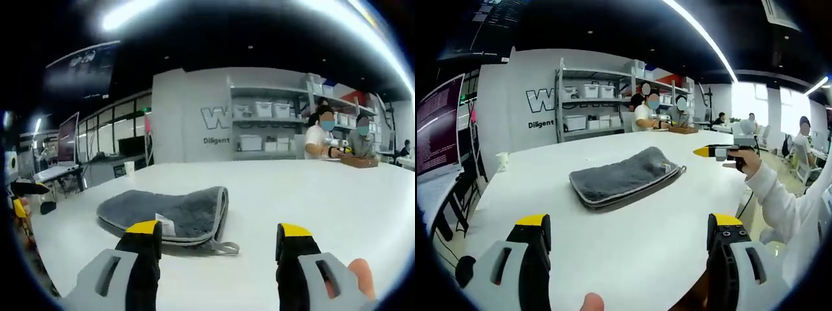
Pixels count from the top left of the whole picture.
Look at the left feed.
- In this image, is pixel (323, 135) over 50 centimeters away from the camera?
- yes
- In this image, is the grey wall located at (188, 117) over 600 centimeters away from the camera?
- no
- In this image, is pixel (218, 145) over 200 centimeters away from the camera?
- yes
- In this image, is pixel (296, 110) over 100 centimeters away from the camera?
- yes
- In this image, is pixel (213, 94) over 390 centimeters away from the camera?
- no
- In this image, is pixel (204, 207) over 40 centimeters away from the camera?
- no
